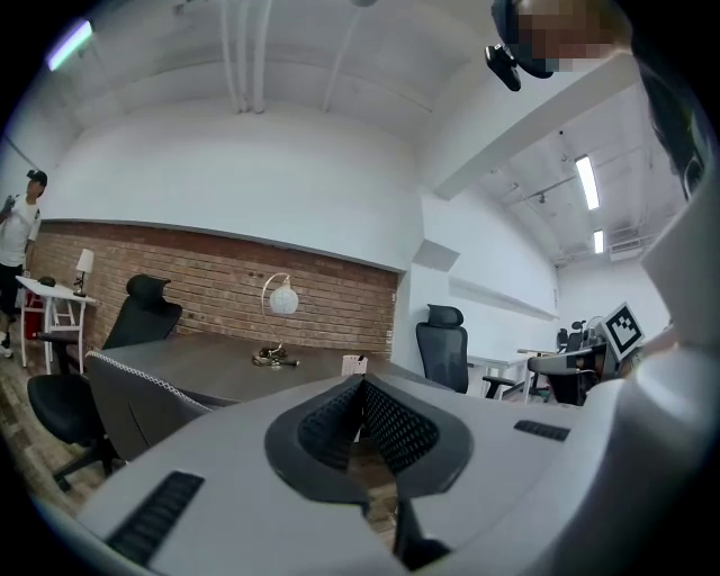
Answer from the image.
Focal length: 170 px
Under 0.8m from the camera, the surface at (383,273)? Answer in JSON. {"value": false}
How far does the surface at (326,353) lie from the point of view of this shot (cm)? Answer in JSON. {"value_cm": 99.9}
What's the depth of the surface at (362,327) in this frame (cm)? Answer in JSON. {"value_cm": 130.4}
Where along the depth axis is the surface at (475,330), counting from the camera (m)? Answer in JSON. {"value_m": 1.760}
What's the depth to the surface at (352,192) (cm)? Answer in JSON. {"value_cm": 130.0}
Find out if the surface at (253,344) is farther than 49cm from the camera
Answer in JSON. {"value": true}
